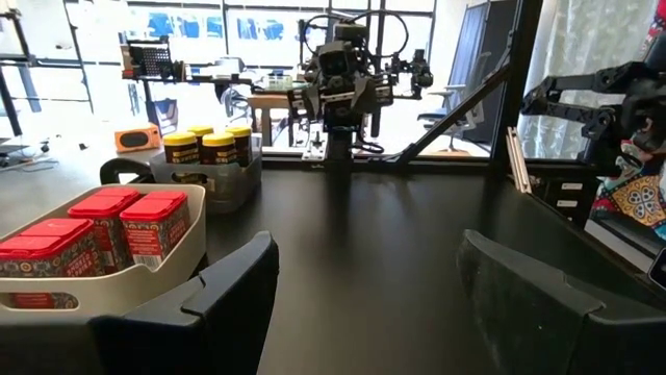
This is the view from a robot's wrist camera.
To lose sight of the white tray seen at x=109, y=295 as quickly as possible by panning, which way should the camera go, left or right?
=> right
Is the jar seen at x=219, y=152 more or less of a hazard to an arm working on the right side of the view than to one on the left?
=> less
